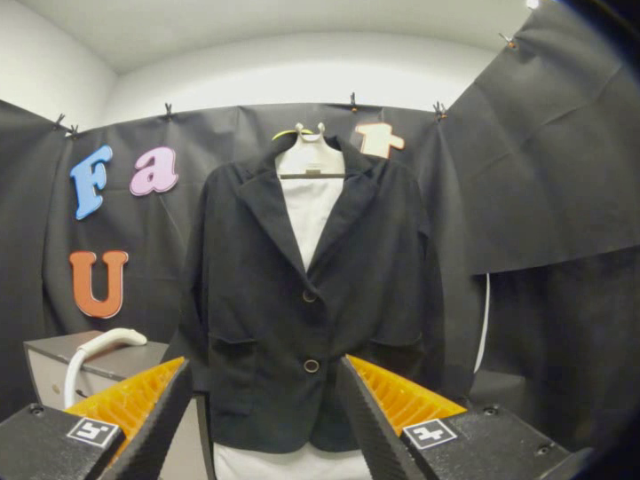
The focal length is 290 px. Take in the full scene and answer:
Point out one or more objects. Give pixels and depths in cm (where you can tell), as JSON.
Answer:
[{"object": "grey box", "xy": [85, 365], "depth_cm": 35.5}, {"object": "hanger", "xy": [310, 159]}, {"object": "black buttoned jacket", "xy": [309, 299], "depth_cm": 42.0}, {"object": "white cord", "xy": [485, 321]}]

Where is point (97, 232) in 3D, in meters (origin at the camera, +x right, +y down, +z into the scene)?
(-0.862, -0.045, 0.871)

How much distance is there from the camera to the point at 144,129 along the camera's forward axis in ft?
3.193

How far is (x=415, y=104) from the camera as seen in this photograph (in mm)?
1482

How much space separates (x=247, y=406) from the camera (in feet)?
1.183

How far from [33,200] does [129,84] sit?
1.306 m

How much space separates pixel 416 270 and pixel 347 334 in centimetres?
16.8

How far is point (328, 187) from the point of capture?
1.655ft

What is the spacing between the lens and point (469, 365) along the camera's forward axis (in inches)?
34.05

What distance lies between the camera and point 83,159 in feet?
2.983

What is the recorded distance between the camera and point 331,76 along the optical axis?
1.530 meters

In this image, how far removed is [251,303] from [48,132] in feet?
4.321

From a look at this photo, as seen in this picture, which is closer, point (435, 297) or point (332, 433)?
point (332, 433)

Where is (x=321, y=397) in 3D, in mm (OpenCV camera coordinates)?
(13, 271, 372)

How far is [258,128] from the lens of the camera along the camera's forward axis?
1.026 metres

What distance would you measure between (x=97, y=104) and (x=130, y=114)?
0.270 m

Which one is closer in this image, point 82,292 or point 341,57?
point 82,292

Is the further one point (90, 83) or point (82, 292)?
point (90, 83)
